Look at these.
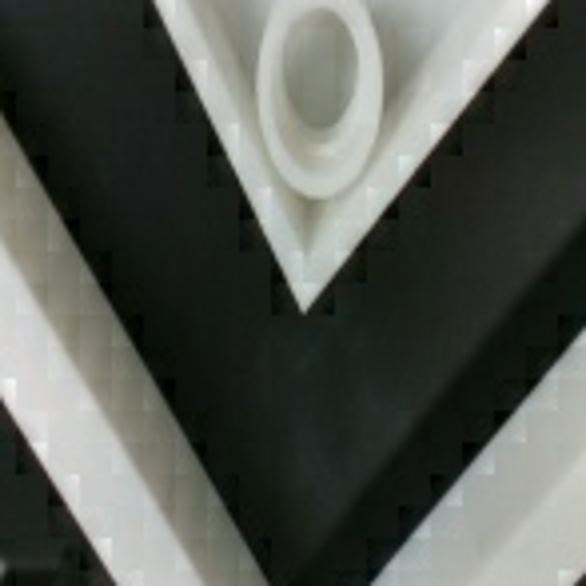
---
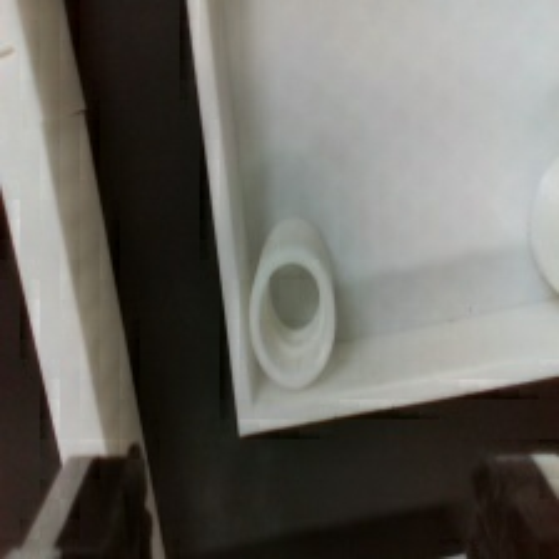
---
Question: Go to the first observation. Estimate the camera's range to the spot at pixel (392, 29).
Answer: Approx. 17.6 cm.

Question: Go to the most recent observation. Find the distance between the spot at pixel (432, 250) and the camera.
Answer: Approx. 16.1 cm.

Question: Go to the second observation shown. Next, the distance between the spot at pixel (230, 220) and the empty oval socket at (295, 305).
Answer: Approx. 4.4 cm.

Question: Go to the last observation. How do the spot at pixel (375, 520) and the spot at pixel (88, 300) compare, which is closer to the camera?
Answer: The spot at pixel (88, 300).

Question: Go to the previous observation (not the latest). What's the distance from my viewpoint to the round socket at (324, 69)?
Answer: Approx. 18.1 cm.

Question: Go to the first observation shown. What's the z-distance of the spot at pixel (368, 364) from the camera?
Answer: Approx. 20.4 cm.

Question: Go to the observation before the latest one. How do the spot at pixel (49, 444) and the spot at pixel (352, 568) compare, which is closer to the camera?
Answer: The spot at pixel (49, 444).

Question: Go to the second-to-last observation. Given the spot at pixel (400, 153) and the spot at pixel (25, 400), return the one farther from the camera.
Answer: The spot at pixel (25, 400).

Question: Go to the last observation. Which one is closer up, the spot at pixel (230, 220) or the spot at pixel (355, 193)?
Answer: The spot at pixel (230, 220).

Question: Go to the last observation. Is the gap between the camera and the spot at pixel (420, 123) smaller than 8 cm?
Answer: No.

